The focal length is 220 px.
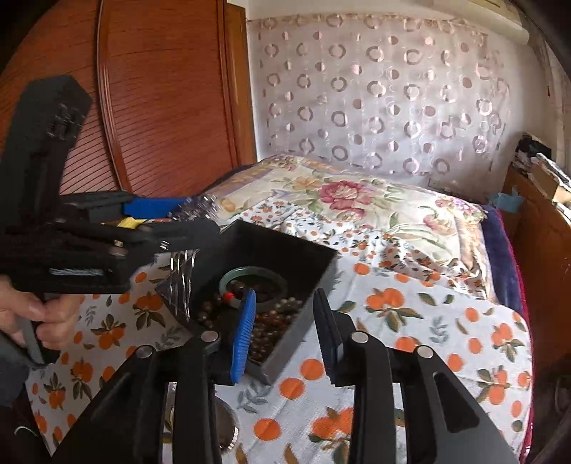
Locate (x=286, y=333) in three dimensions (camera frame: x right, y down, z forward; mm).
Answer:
(1, 62, 138)

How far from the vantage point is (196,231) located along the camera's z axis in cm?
12.2

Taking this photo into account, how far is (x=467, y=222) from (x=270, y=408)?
109.0 cm

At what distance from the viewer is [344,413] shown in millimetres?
130

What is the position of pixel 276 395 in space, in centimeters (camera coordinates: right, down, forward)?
(-0.6, 12.7, 14.9)

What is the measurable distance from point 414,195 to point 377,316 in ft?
3.235

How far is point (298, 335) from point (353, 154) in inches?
76.12

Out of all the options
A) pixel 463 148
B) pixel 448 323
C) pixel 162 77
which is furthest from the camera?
pixel 463 148

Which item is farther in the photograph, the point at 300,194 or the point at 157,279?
the point at 300,194

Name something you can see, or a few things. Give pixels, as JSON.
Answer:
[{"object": "green bangle", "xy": [253, 282]}]

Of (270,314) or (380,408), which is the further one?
(270,314)

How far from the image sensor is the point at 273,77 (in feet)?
5.469

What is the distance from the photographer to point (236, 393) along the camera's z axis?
150 millimetres

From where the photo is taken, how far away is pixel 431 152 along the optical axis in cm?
141.9

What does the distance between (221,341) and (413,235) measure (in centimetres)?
82.2

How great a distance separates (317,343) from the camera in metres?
0.185

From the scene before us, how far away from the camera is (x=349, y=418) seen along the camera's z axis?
0.125 meters

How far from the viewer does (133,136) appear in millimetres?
659
